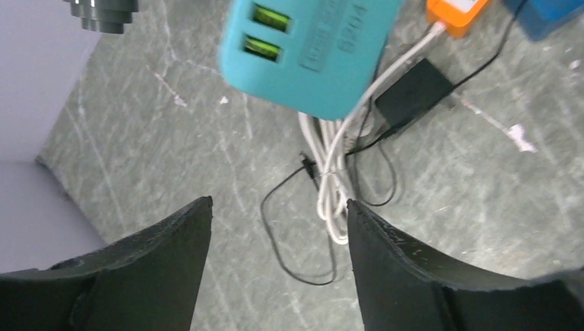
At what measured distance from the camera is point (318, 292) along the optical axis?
41.8cm

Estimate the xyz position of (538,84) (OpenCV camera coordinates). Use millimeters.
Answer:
(248, -81, 329)

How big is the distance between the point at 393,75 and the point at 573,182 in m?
0.209

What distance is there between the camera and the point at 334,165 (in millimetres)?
383

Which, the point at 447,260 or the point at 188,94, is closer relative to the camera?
the point at 447,260

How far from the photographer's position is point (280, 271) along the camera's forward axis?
43.8cm

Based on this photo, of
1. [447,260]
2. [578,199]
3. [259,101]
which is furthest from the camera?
[259,101]

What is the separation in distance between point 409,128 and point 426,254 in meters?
0.314

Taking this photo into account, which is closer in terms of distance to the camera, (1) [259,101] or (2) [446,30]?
(2) [446,30]

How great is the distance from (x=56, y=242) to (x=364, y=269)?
588 millimetres

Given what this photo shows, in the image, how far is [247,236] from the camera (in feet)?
1.494

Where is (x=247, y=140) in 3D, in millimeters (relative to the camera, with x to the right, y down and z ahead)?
(-61, -34, 453)

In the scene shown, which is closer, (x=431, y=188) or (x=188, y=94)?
(x=431, y=188)

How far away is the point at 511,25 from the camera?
337mm

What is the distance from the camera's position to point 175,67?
1.635 ft

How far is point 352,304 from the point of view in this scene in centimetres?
40.2

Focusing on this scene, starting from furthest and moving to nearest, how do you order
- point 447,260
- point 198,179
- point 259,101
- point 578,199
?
point 198,179
point 259,101
point 578,199
point 447,260

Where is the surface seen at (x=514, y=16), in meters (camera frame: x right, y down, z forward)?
(0.223, -0.149, 0.328)

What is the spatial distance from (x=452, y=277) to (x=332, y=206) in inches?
12.73

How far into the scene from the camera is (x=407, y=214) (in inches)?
14.85

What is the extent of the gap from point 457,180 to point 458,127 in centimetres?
5.7

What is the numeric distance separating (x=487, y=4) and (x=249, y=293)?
0.445m

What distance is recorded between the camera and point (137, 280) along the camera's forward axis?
3.12 inches
